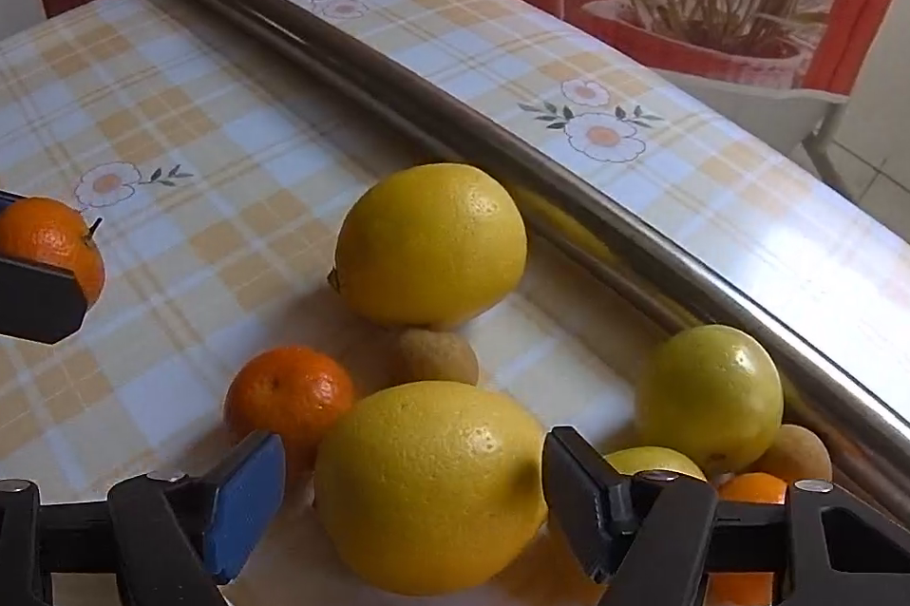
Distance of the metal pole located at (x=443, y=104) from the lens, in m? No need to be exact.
0.30 metres
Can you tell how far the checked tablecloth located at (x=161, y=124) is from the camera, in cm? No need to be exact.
33 centimetres
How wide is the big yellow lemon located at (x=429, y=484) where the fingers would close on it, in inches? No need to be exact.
2 inches
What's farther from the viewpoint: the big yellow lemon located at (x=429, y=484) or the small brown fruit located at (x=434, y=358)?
The small brown fruit
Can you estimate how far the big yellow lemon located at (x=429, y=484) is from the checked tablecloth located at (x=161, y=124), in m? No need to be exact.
0.25 metres
